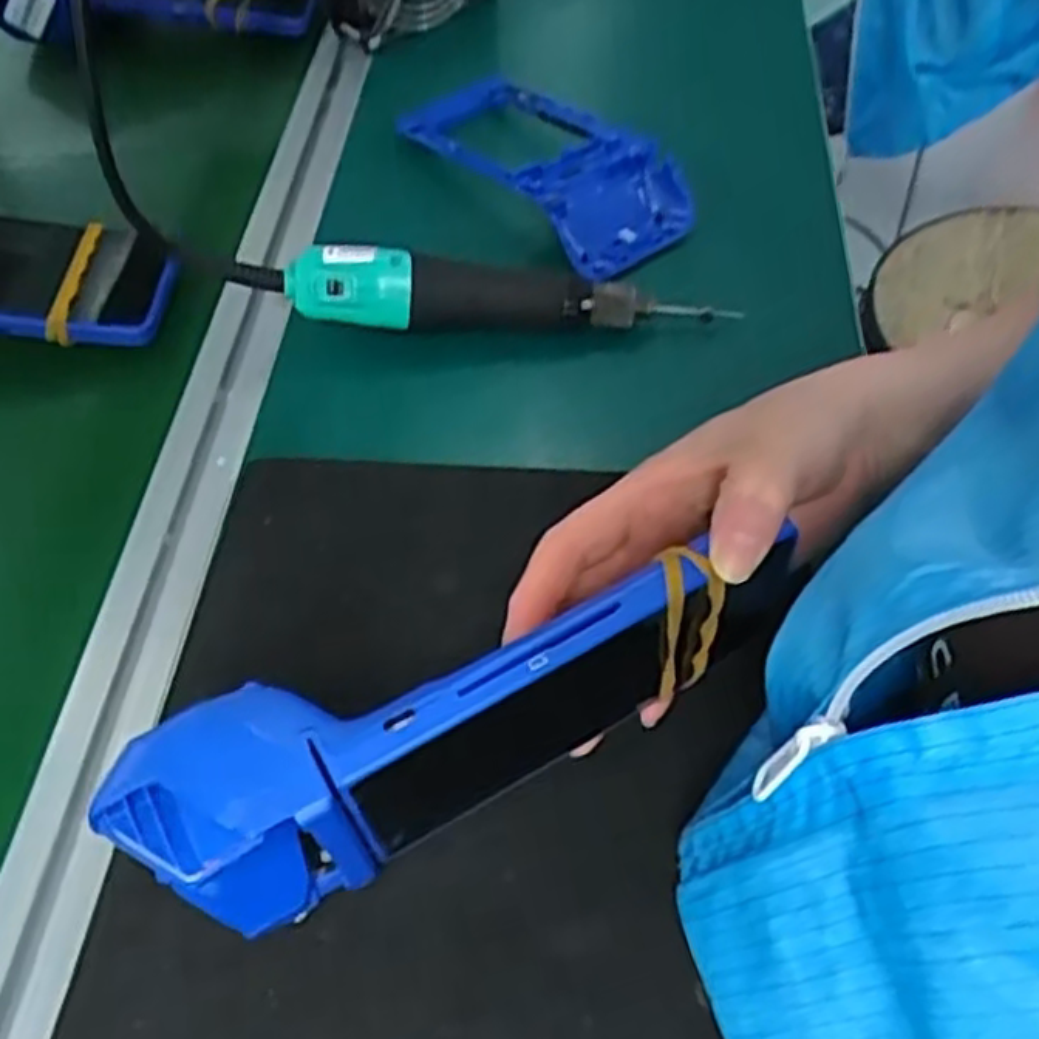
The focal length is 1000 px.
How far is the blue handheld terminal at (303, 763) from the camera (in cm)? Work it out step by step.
Edge pixels: (115, 848), (667, 572)
Real size ≈ 20.0 cm
Size in pixels = √((667 - 115)² + (848 - 572)²) = 617 px
Distance from the camera = focal length · real size / size in pixels = 1000 · 20.0 / 617 = 32.4 cm
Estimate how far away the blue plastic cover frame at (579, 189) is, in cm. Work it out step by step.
Edge pixels: (462, 88), (667, 247)
Real size ≈ 15.4 cm
Size in pixels = √((667 - 462)² + (247 - 88)²) = 259 px
Distance from the camera = focal length · real size / size in pixels = 1000 · 15.4 / 259 = 59.5 cm
